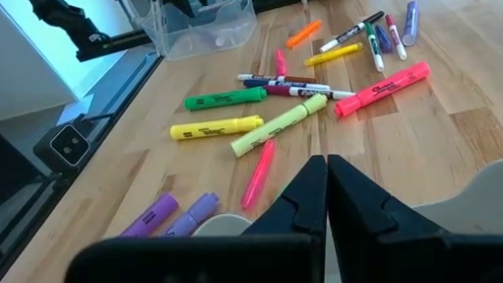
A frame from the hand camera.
> With depth measured from the camera, does `depth(the green marker near (204,102)) < depth(the purple marker near (201,210))` hold?
no
> Which statement about distance from the camera is true: the green marker near (204,102) is nearer or the purple marker near (201,210) is nearer?
the purple marker is nearer
